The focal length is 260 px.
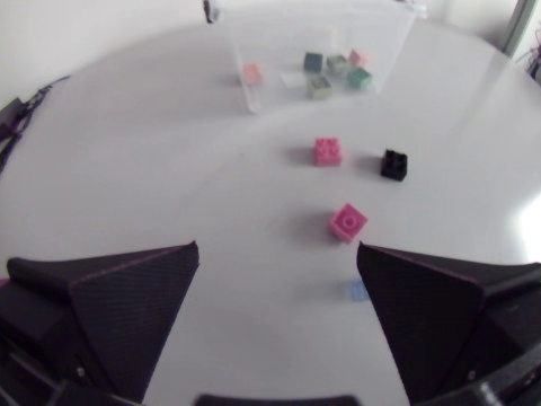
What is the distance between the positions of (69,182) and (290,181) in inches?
14.36

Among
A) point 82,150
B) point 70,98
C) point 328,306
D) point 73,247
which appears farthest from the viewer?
point 70,98

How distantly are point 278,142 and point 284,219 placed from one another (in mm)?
111

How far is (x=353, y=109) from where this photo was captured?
362mm

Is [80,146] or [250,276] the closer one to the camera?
[250,276]

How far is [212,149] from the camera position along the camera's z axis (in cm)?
34.0

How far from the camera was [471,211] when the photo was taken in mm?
278

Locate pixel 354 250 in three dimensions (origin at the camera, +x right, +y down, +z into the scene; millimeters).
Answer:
(93, 54, 270)

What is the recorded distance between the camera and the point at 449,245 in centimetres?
26.2

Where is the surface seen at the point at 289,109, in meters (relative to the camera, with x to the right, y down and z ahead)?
(0.028, -0.139, 0.365)

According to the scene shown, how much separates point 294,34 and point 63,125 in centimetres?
50.2

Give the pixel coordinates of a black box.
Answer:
(6, 113)

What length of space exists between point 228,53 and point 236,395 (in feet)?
1.823

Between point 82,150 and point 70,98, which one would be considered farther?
point 70,98

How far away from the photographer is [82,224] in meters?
0.297

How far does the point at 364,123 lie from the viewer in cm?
35.0

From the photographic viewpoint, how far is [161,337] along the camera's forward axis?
0.078 m

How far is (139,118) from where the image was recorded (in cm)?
38.0
